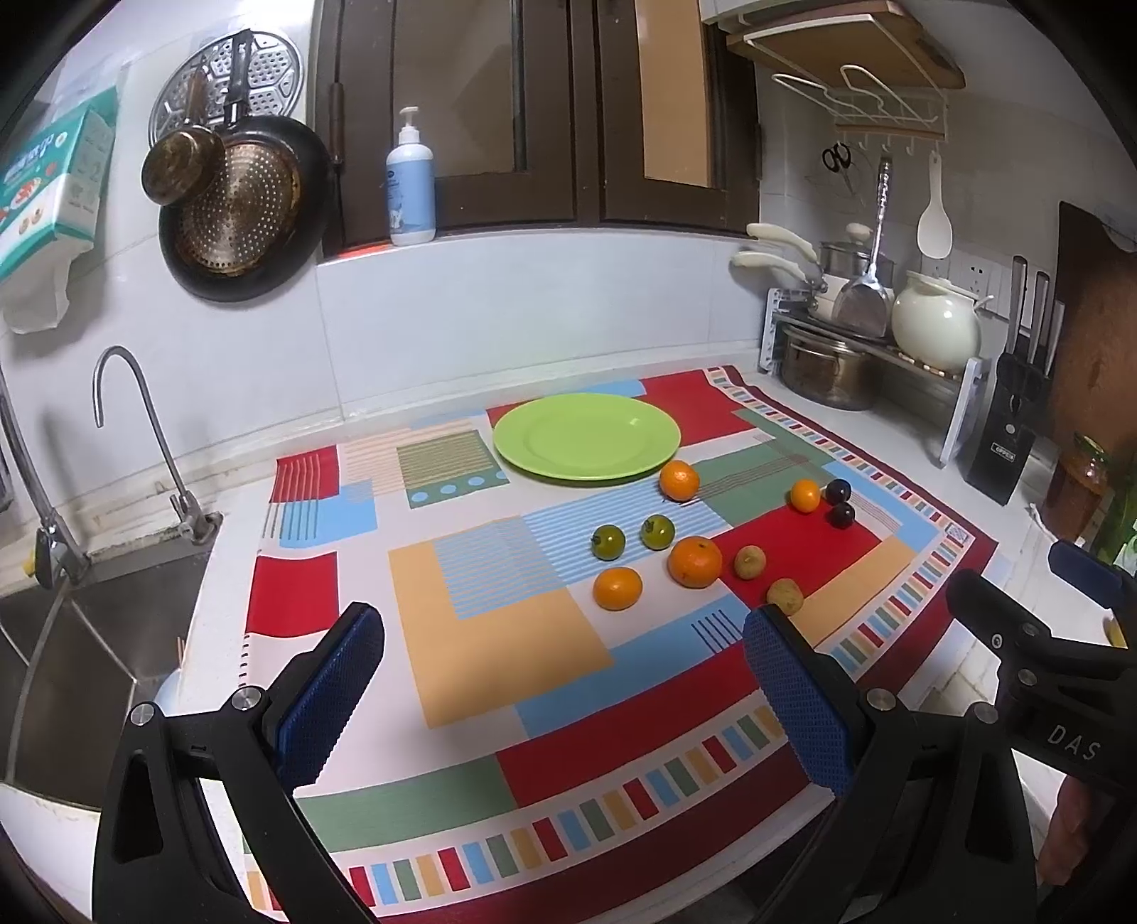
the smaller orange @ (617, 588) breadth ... 0.035 m
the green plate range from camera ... 0.515 m
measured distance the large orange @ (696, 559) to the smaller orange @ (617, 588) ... 0.063 m
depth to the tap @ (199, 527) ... 0.384 m
